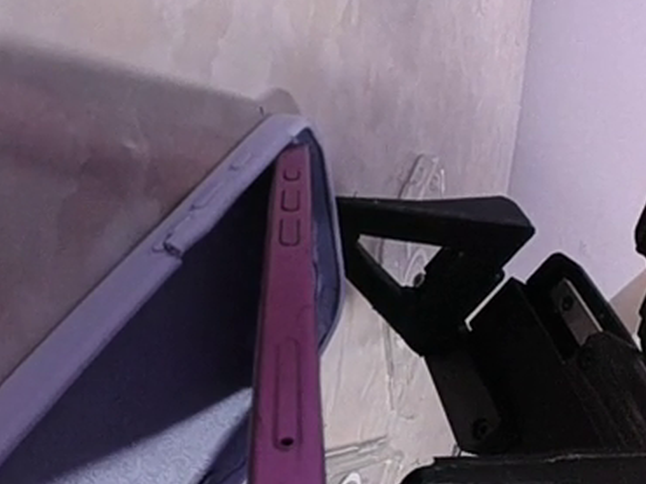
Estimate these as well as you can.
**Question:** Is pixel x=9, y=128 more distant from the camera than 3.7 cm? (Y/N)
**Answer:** Y.

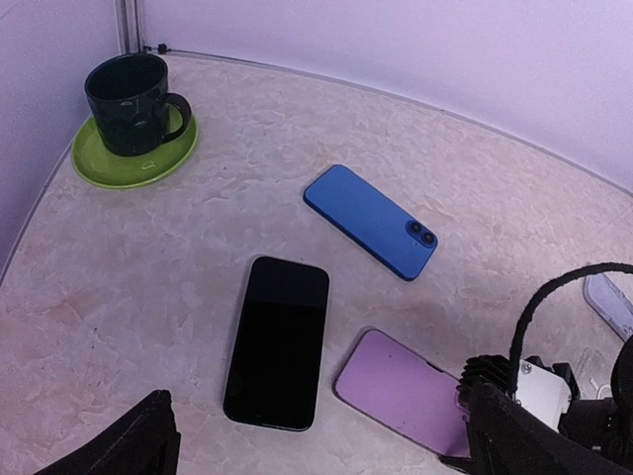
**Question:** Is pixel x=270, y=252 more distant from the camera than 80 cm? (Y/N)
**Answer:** N.

